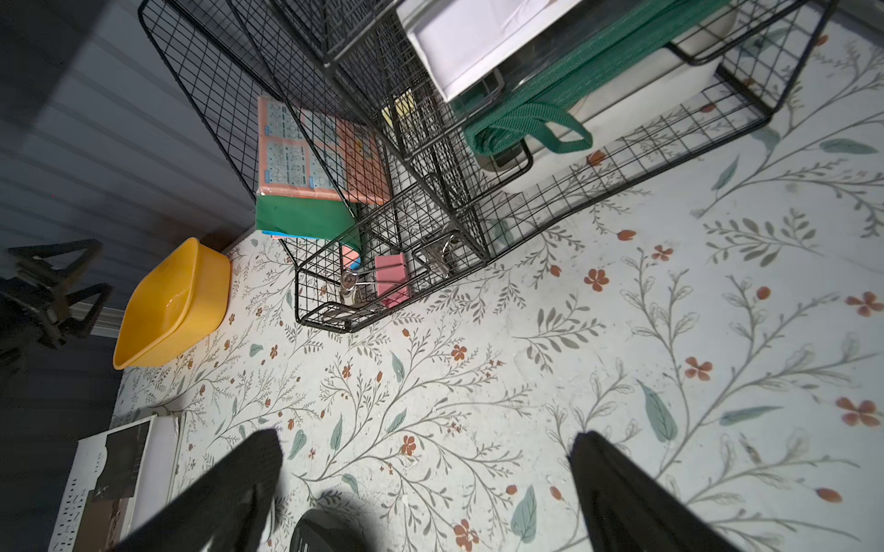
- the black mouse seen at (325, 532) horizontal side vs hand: left
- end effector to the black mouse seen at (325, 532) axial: 8.1 cm
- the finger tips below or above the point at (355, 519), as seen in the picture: above
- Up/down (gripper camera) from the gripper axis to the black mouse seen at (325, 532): down
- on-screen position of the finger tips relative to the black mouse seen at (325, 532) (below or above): above
